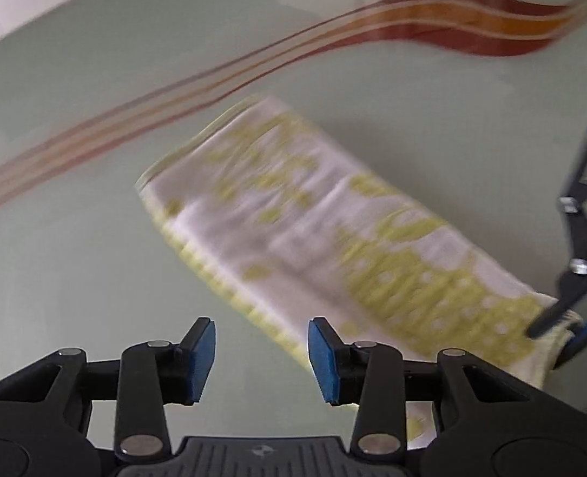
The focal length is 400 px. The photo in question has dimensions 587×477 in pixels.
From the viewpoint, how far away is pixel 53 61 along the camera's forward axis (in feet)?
1.32

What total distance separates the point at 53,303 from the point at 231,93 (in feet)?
0.74

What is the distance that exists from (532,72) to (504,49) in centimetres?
4.0

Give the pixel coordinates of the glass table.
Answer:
(96,85)

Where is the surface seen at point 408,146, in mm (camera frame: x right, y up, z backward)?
(86, 67, -281)

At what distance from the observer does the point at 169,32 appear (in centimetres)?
39.2

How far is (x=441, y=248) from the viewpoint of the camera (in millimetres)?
201

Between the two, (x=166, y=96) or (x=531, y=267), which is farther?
(x=166, y=96)

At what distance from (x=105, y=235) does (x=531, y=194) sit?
1.029ft

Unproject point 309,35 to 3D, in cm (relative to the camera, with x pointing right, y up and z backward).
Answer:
(1.8, 20.0, -35.9)

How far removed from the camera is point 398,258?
7.88 inches

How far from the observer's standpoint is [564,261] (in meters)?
0.23

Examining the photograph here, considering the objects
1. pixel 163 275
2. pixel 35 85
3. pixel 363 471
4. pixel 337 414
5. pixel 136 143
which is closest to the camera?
pixel 363 471

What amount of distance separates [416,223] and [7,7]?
1.84 metres

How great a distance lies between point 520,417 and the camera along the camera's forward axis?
6.2 centimetres

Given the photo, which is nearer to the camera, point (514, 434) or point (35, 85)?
point (514, 434)

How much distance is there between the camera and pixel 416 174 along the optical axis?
0.27 m

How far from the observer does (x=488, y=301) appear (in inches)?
7.35
